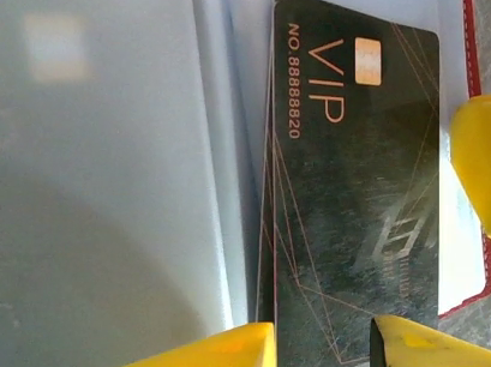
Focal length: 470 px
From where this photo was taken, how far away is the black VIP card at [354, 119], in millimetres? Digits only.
112
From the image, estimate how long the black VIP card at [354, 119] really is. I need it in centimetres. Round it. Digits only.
8
